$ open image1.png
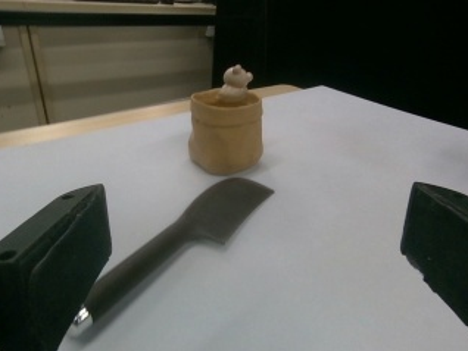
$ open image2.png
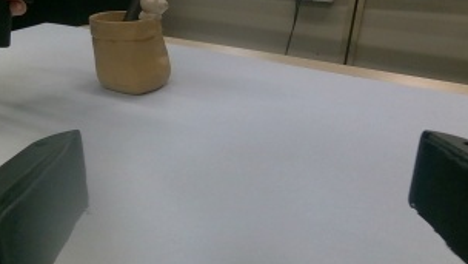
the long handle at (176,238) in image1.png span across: 2 centimeters
